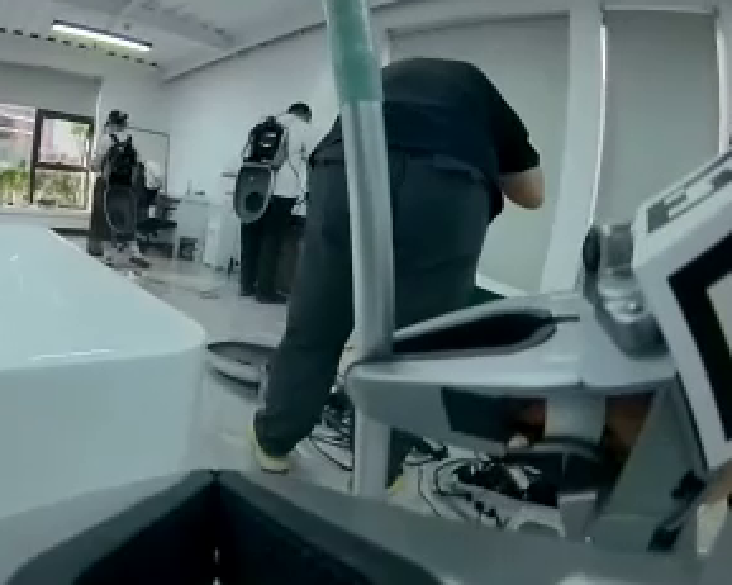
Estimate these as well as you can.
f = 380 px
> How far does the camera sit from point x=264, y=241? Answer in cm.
308
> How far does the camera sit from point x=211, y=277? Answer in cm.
366
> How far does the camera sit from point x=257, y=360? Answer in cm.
165
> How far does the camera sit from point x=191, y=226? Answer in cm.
441
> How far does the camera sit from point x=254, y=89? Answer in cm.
402
